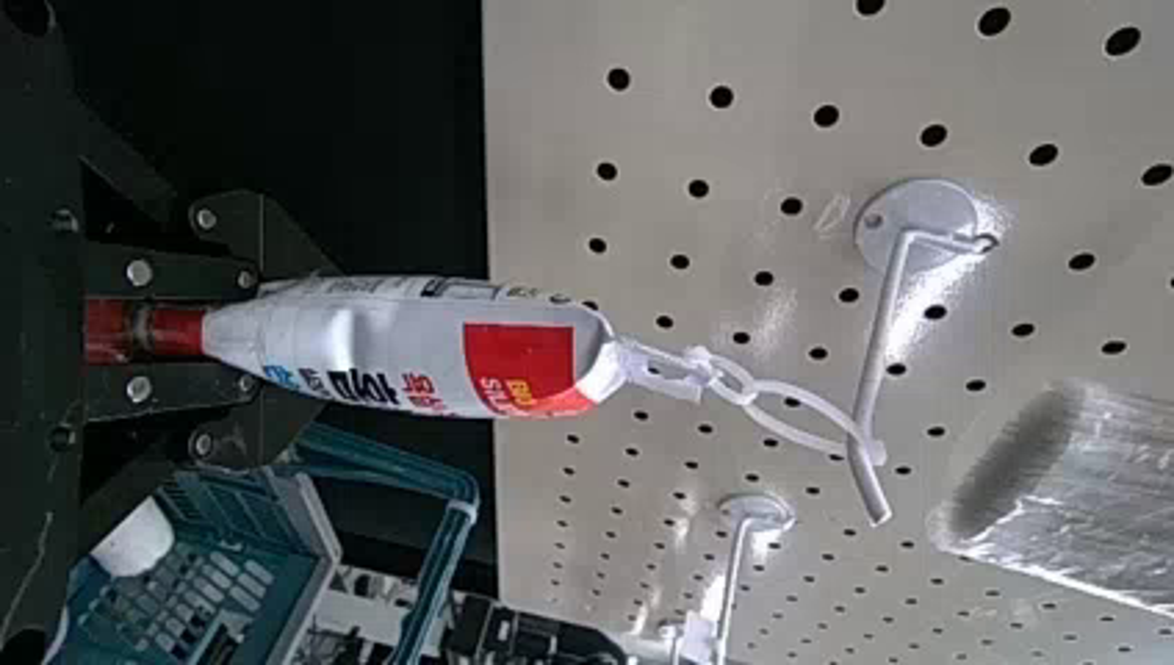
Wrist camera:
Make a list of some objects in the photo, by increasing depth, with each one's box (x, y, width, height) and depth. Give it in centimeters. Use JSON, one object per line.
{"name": "white metal hook", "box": [845, 180, 152, 346], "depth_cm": 17.5}
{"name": "white metal hook", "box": [714, 496, 81, 169], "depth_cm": 30.1}

